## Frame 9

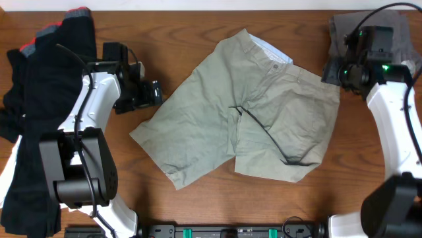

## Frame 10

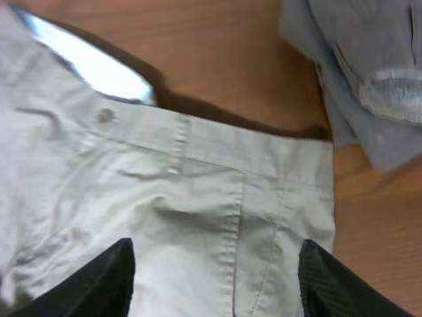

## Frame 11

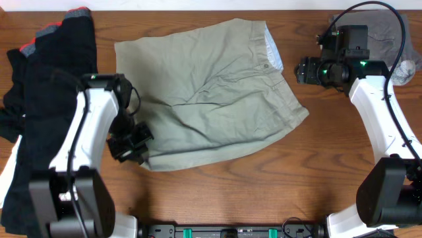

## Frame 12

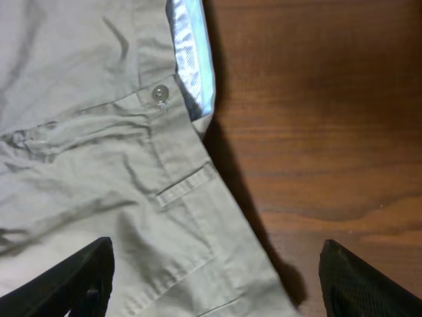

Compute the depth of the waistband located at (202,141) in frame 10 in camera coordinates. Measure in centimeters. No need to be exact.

Maybe 28 cm.

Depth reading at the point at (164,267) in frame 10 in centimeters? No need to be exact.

Depth: 27 cm.

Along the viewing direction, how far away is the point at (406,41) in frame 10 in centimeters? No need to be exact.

That's 20 cm.

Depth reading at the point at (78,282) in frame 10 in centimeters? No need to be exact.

6 cm.

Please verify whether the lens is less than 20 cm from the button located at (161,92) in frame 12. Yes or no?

no

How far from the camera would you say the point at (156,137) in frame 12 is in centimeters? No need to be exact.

Somewhere near 26 cm.

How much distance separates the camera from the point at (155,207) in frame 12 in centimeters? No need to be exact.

Roughly 25 cm from the viewpoint.

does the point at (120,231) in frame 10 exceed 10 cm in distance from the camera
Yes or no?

yes

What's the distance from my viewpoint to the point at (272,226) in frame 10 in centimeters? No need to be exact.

It's roughly 26 cm from the lens.

